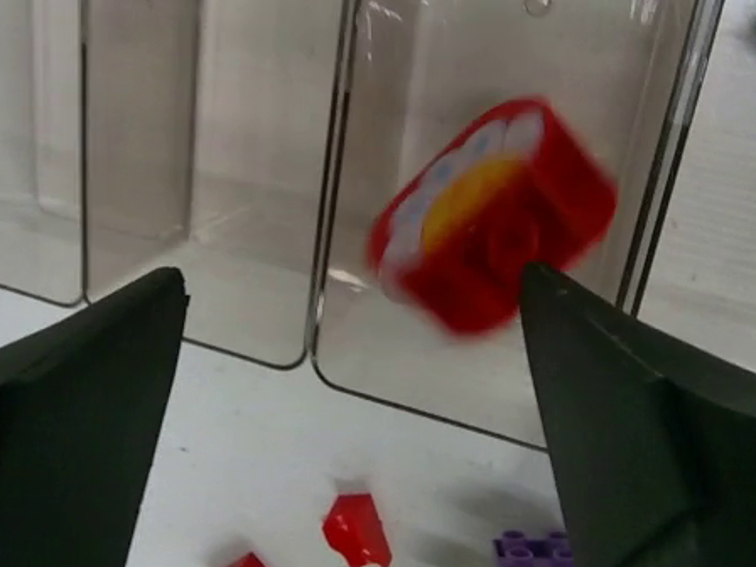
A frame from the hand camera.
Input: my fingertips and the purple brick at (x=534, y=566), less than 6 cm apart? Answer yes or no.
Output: no
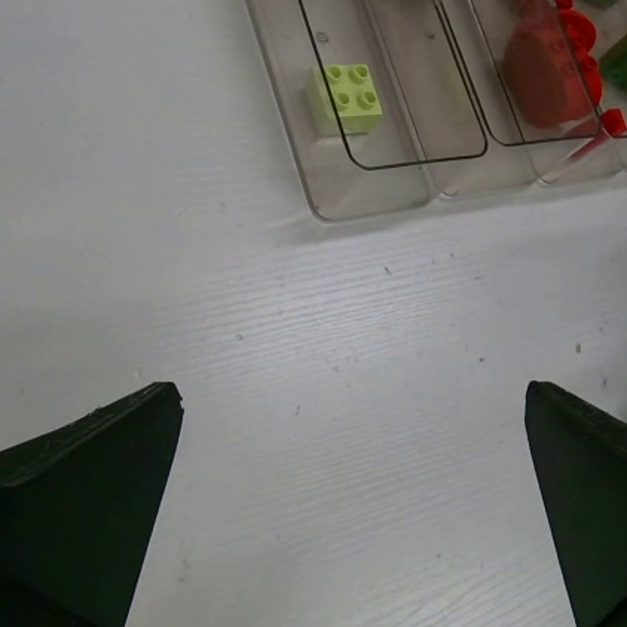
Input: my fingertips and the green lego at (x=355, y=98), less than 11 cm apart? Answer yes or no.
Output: no
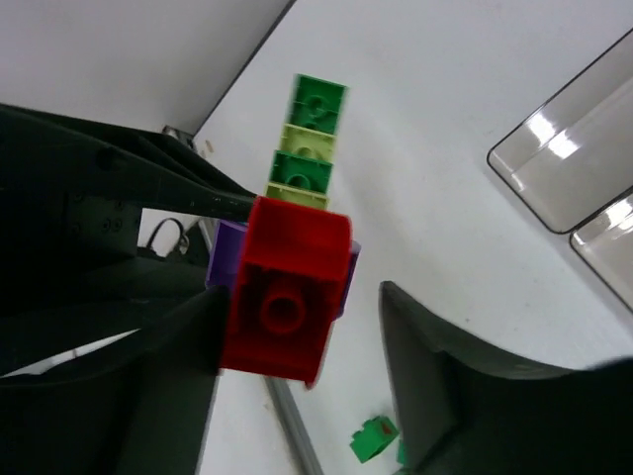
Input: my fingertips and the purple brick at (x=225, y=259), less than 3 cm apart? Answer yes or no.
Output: no
